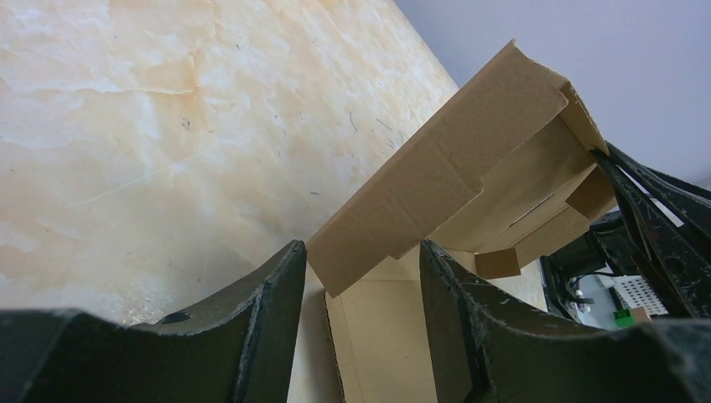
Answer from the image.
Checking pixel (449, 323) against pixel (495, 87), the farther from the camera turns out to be pixel (495, 87).
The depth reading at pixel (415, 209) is 14.2 centimeters.
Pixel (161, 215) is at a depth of 14.8 centimeters.
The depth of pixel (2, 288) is 10.4 centimeters.
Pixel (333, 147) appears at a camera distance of 26.7 centimeters.
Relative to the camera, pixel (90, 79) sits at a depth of 15.1 centimeters.
